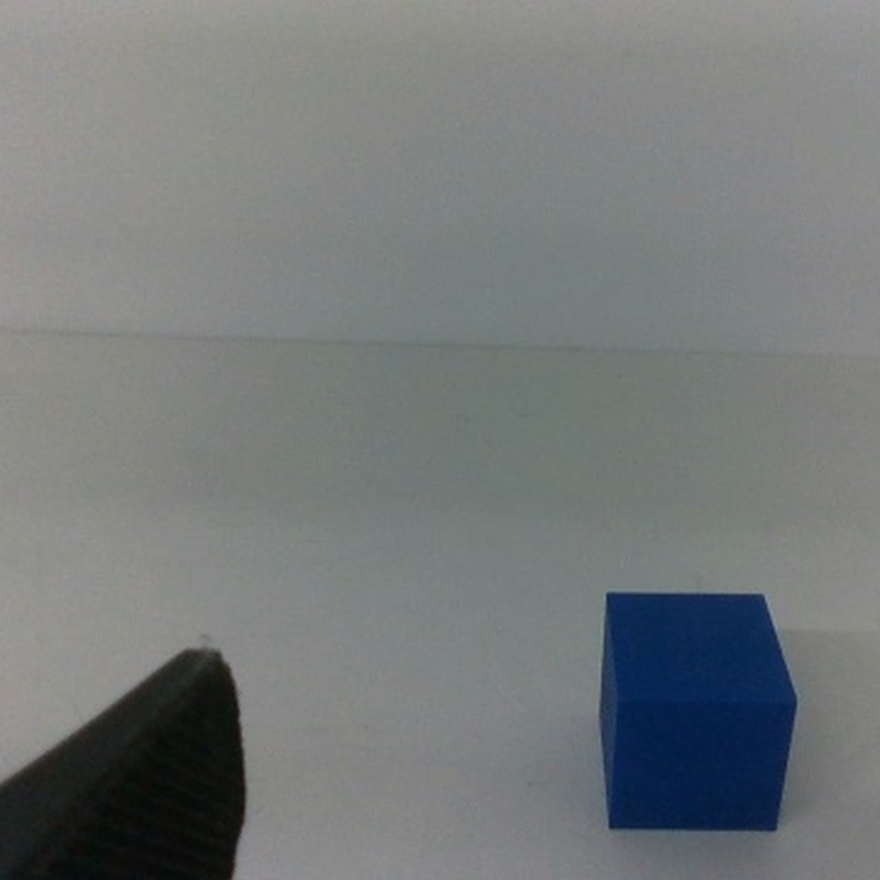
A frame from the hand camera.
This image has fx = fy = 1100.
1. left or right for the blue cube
right
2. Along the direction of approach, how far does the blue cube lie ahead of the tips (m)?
0.160
